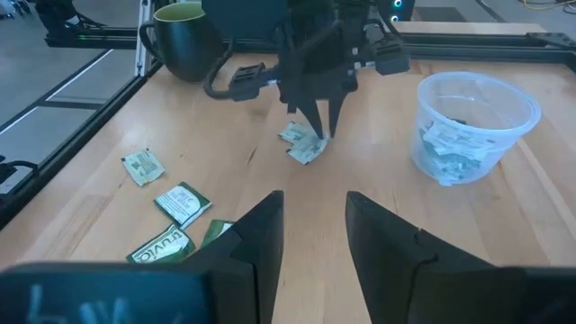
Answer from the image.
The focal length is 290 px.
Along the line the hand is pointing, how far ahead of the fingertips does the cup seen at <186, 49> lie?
Roughly 378 millimeters ahead of the tips.

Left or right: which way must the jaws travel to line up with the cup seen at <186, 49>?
My answer: left.

